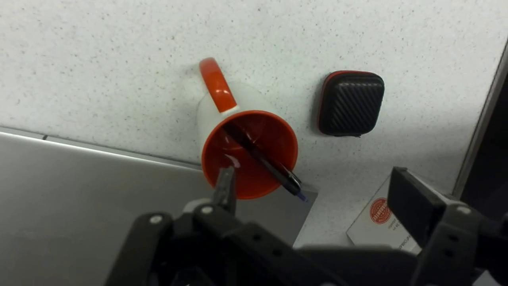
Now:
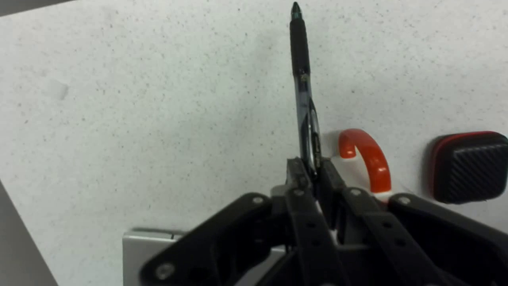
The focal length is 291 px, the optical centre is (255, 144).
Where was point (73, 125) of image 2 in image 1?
out of view
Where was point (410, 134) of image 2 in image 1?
[307, 66]
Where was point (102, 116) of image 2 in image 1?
out of view
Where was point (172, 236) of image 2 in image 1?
[44, 137]
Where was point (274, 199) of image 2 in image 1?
on the gripper
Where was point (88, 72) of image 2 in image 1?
out of view
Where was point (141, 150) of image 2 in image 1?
[11, 28]
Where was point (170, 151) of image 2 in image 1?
[49, 37]
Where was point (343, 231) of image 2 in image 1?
on the gripper
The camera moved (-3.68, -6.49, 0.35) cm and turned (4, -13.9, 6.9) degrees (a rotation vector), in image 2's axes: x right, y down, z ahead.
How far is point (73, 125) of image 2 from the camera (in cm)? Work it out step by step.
In image 1: out of view, so can't triangulate
Depth by eye: about 28.6 cm
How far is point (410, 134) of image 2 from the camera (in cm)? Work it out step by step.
In image 1: (307, 66)
Lens distortion: small
With the camera's turn undone = (307, 66) rotated by (-4, 13.9, -6.9) degrees = (373, 72)
Parallax in y = 72 - 134 = -62 px
Pixels from centre = 72 - 144 = -72 px
Depth = (focal length * move down - pixels from centre * move ahead) / parallax = (291 * (-6.49) - (-72) * 0.35) / (-62) = (-1888.59 - (-25.2)) / (-62) = -1863.39 / (-62) = 30.1 cm
